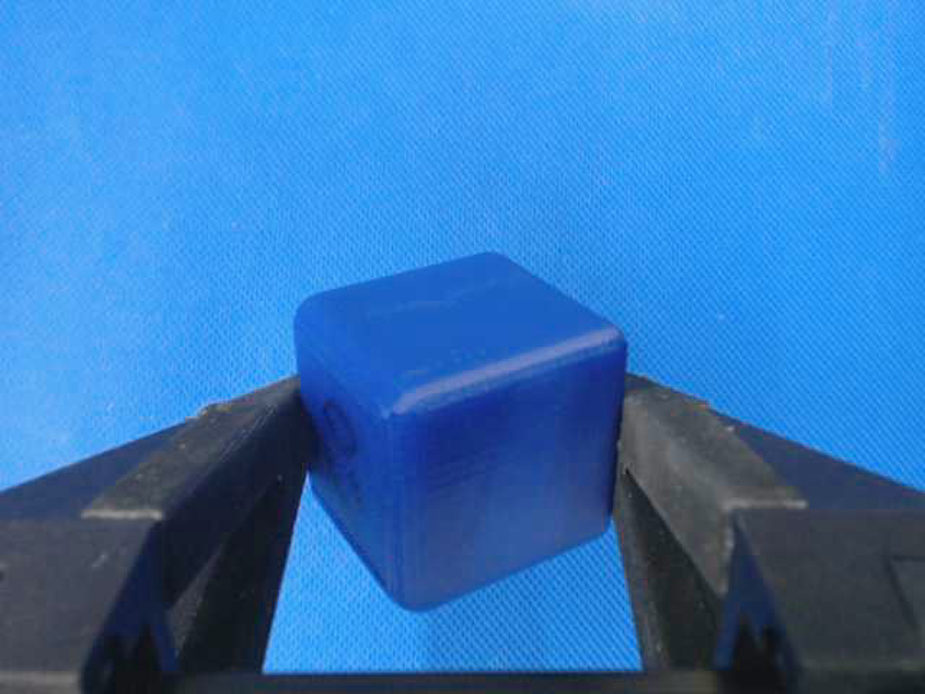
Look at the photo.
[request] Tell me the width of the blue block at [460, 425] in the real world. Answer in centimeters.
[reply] Looks like 4.9 centimeters.
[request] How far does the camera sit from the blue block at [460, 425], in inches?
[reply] Roughly 4.8 inches.
